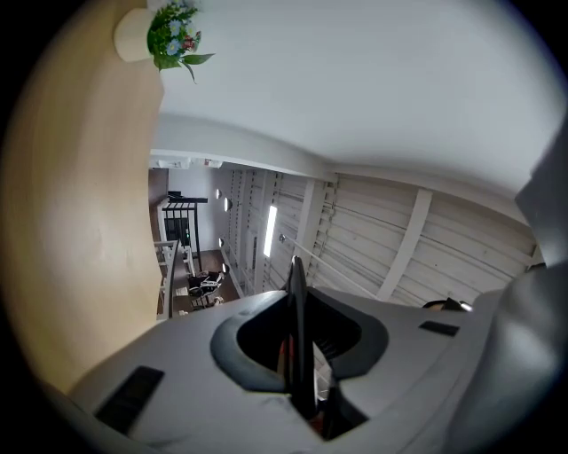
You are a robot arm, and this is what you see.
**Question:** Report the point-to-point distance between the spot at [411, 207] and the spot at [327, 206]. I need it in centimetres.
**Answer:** 135.1 cm

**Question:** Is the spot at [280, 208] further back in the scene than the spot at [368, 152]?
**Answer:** Yep

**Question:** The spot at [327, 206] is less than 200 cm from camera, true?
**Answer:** Nope

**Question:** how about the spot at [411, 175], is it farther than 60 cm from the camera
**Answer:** Yep

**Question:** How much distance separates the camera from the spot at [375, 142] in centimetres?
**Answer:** 75.7 cm

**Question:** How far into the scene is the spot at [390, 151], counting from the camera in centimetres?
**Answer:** 80.1 cm

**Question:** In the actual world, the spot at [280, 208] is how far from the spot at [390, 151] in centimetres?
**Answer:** 299.0 cm

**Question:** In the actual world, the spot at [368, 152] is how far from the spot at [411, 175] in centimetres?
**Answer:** 52.6 cm

